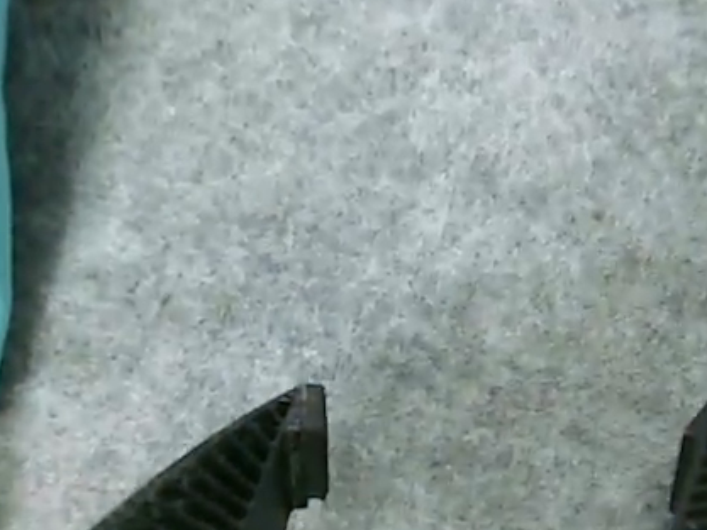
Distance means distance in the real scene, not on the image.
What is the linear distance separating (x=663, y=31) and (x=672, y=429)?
74 mm

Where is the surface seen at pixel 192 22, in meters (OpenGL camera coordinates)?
(-0.029, 0.044, -0.141)

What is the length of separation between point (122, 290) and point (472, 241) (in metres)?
0.065

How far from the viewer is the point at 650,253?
0.474ft

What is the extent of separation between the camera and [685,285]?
145mm

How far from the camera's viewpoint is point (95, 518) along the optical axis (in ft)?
0.464

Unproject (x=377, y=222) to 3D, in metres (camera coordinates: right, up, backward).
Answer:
(0.004, 0.008, -0.143)

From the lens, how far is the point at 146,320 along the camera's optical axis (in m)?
0.142

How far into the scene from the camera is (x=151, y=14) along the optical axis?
0.462 feet

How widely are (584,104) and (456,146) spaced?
25mm

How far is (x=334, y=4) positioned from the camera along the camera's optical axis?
0.142 metres

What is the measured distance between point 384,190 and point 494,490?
60 millimetres

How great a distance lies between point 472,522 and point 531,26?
0.305ft

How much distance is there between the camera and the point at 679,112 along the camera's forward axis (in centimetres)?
14.4

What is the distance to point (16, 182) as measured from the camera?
0.460ft

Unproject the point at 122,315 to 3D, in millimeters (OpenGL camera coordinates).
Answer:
(-42, -9, -141)

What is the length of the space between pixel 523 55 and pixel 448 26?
15 mm

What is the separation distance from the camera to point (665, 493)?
145mm
